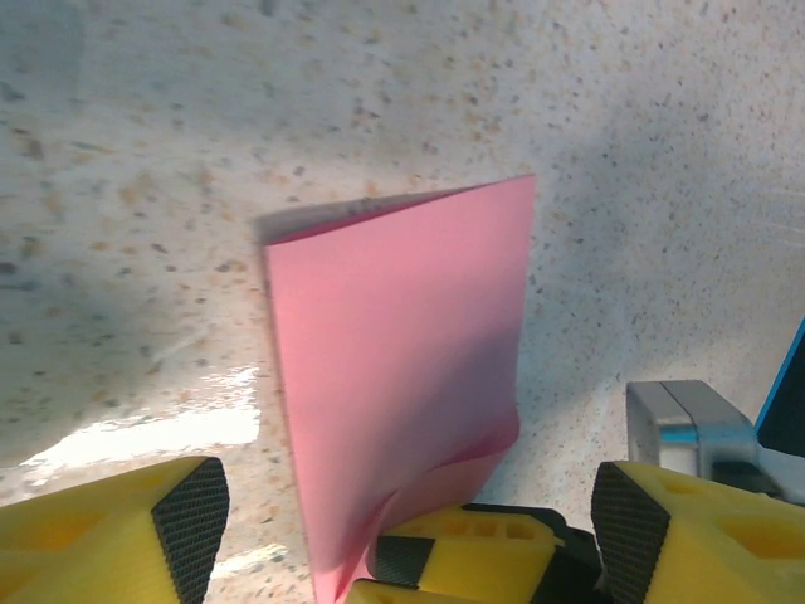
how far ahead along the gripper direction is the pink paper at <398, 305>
5.8 centimetres.

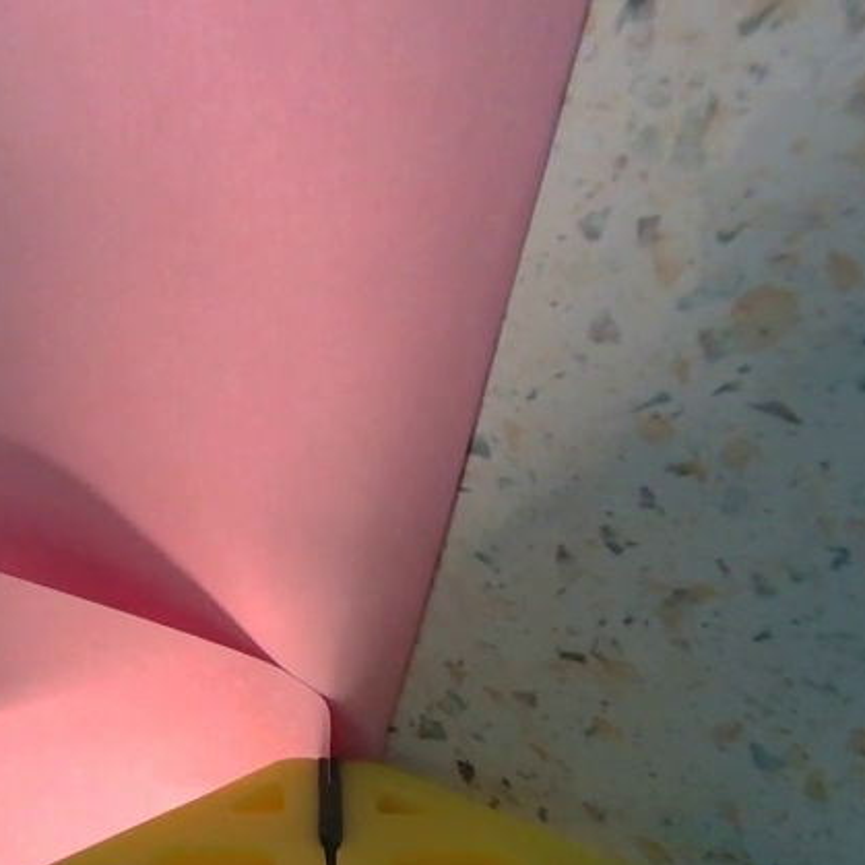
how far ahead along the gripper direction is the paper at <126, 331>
2.5 centimetres.

